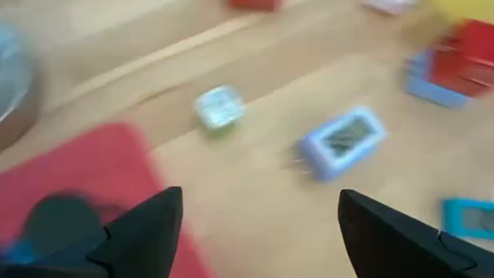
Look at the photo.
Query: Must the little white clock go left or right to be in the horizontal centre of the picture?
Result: left
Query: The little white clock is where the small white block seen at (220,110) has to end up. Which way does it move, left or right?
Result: right
